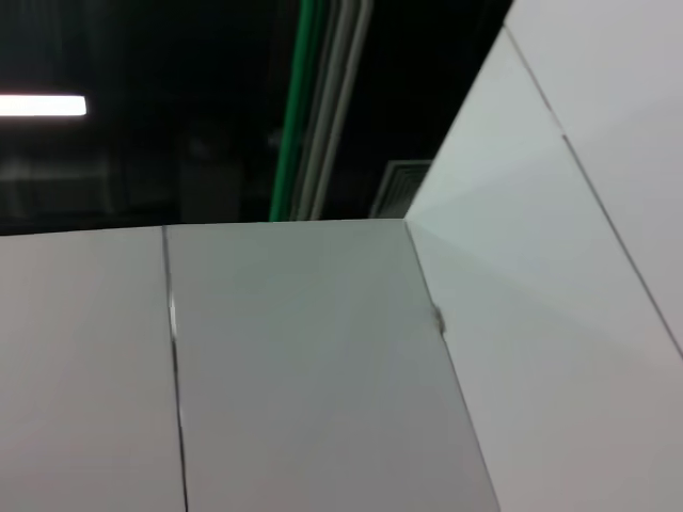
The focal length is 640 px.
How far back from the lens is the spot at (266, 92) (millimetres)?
3033 millimetres, roughly.
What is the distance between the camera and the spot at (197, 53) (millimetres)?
That's 2823 millimetres.
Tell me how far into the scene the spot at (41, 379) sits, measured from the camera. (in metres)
The depth is 0.832 metres.
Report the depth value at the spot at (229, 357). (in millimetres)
It's roughly 903 millimetres from the lens.
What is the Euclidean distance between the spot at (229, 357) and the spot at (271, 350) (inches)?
approx 2.3 inches
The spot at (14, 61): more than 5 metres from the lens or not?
No
